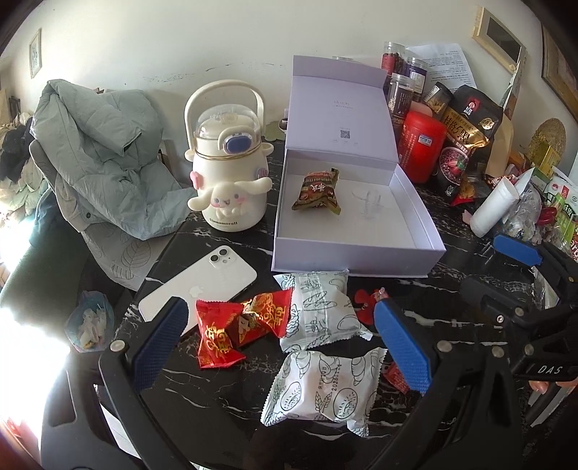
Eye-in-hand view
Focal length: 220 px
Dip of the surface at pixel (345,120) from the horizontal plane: 31 degrees
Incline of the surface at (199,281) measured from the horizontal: 1 degree
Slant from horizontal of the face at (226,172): 67 degrees
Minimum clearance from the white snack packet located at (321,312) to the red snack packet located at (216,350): 3.5 centimetres
